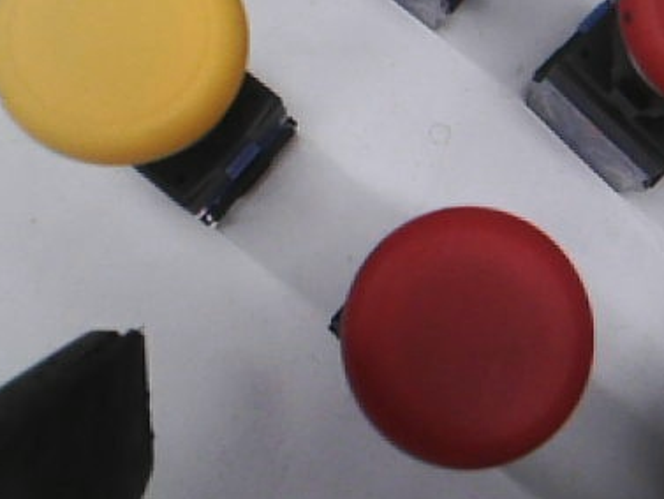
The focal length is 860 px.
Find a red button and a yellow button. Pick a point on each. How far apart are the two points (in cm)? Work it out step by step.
Red button: at (469, 312), depth ≈ 12.8 cm
Yellow button: at (117, 22), depth ≈ 13.0 cm
Gap in the image plane ≈ 6.8 cm
Depth gap = 13.0 - 12.8 = 0.2 cm
Straight-line distance = √(gap in the image plane² + depth gap²) = √(6.8² + 0.2²) = 6.8 cm
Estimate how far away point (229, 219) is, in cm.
20.1
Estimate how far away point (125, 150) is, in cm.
12.8
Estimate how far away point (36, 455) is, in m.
0.077
